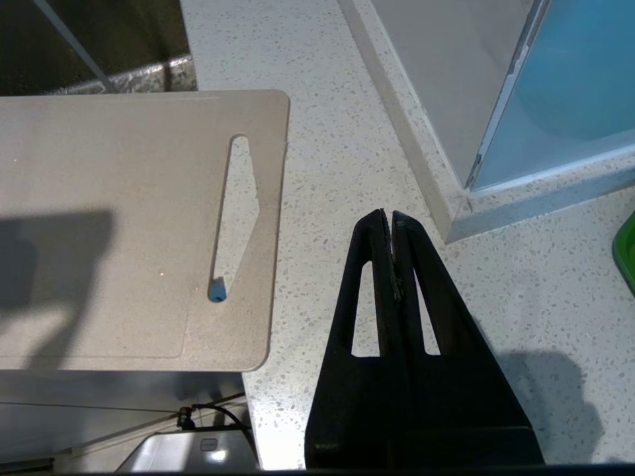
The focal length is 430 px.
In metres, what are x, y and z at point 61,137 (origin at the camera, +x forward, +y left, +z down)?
(0.383, 0.219, -0.087)

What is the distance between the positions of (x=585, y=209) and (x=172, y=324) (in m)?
0.327

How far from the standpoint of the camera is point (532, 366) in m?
0.277

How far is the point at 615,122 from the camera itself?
0.256 metres

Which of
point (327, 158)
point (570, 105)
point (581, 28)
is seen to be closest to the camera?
point (581, 28)

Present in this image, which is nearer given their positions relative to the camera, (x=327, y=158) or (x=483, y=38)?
(x=483, y=38)

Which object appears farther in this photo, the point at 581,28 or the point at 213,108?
the point at 213,108

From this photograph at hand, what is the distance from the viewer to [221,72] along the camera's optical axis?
427mm

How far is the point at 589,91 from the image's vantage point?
219 mm

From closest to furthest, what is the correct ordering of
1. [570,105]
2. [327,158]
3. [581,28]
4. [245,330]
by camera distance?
1. [581,28]
2. [570,105]
3. [245,330]
4. [327,158]

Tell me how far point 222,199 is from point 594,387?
29.7 centimetres

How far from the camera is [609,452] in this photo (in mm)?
247

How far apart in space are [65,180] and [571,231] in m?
0.410

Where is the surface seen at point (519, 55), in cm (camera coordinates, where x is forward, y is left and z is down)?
(18.2, -8.9, -8.1)

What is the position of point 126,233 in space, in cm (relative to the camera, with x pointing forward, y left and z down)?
(33.2, 14.3, -0.4)

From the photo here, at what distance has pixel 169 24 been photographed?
0.666 metres

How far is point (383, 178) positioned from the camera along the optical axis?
0.354 meters

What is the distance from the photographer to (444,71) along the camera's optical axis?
26.2 cm

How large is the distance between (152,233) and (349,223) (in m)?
0.148

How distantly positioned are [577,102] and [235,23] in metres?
0.372

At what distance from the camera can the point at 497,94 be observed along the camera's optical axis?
21.0cm

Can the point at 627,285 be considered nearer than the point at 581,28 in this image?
No

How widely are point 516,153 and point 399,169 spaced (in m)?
0.110
